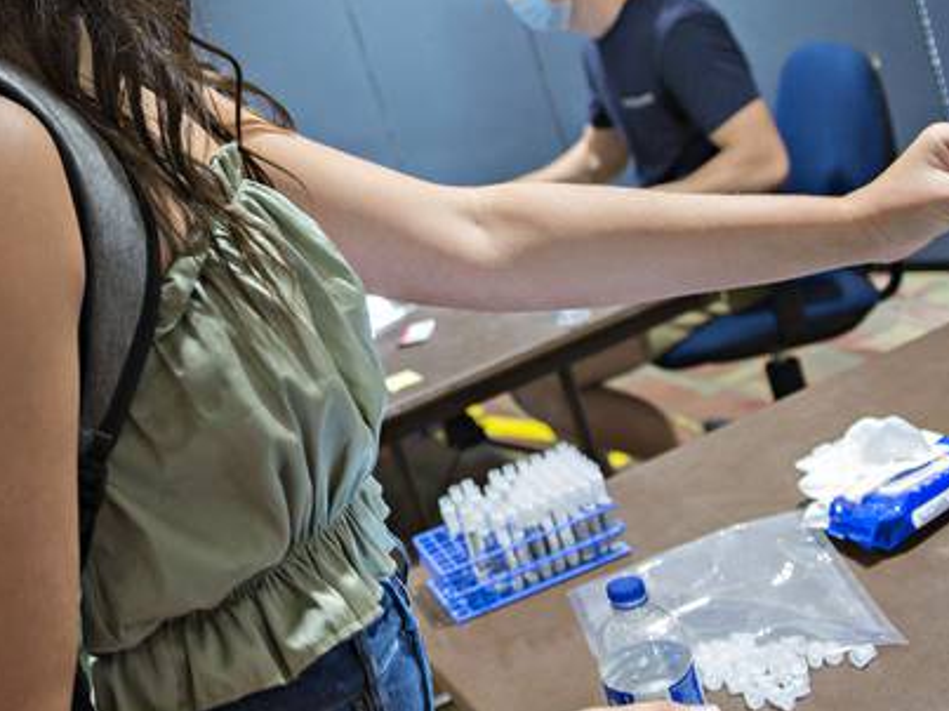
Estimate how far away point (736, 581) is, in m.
1.212
